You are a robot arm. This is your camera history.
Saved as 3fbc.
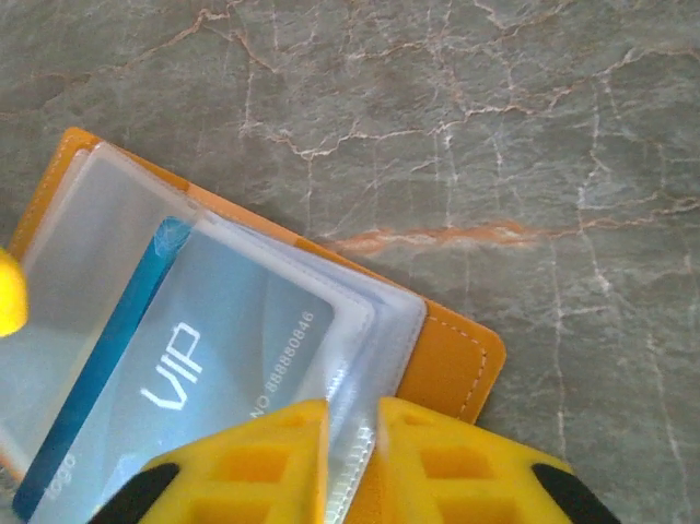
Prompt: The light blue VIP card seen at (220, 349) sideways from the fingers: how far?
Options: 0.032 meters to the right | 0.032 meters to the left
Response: 0.032 meters to the left

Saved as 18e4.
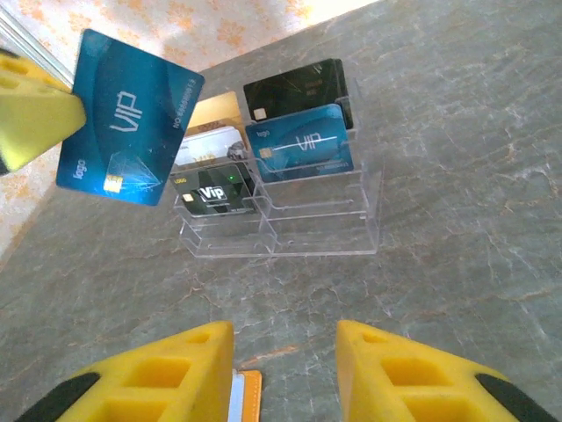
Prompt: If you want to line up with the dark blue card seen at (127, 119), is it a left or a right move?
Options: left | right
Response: left

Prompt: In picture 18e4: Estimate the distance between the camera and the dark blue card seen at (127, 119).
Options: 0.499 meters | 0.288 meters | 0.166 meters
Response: 0.166 meters

